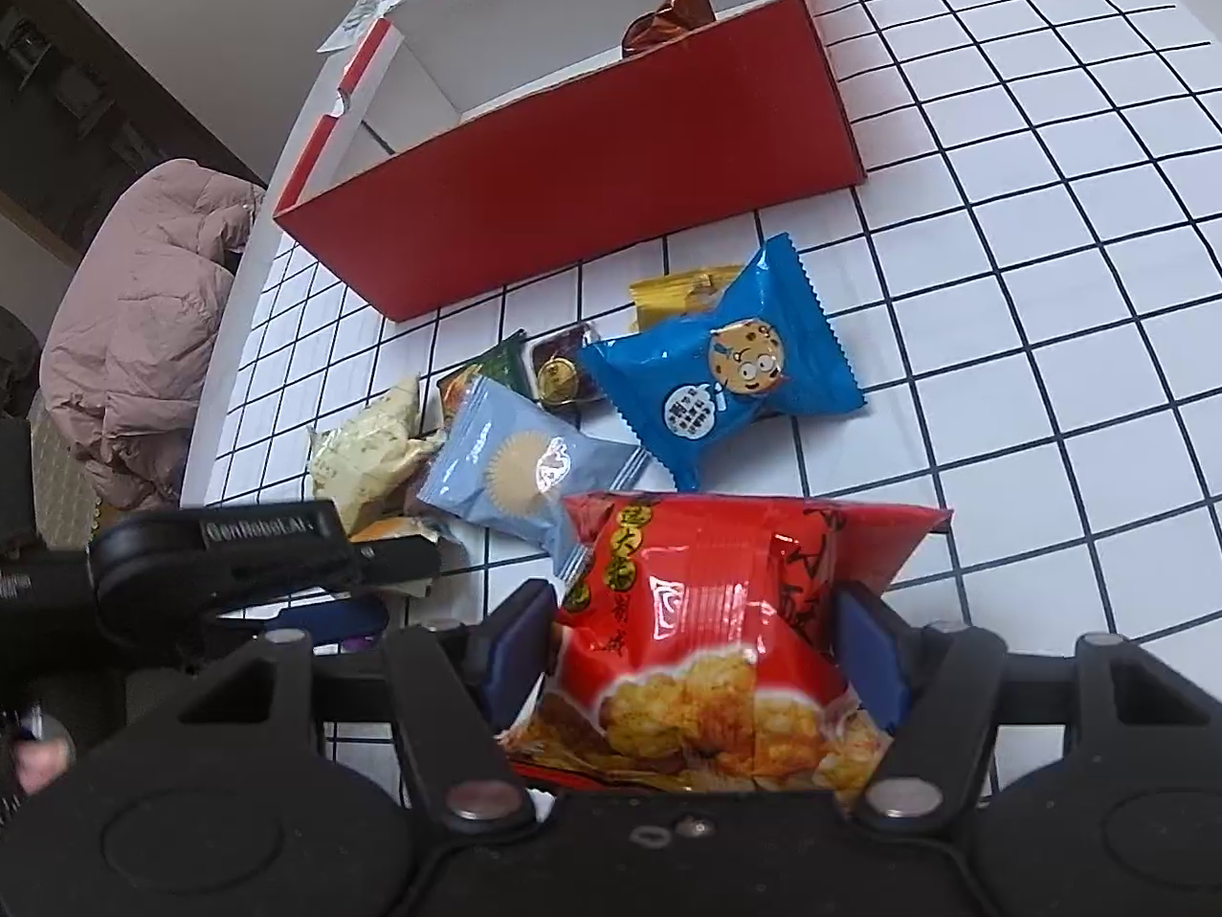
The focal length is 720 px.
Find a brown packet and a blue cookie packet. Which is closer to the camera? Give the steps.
Brown packet: at (675, 16), depth ≈ 33.5 cm
Blue cookie packet: at (722, 370), depth ≈ 24.4 cm
Comparison: 24.4 < 33.5
Closer: blue cookie packet
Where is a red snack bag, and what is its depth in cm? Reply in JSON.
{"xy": [713, 591], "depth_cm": 12.4}
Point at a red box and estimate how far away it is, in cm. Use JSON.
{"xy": [598, 189], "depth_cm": 30.7}
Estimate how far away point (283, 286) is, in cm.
48.4
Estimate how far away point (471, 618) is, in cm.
28.8
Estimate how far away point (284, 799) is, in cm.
5.0
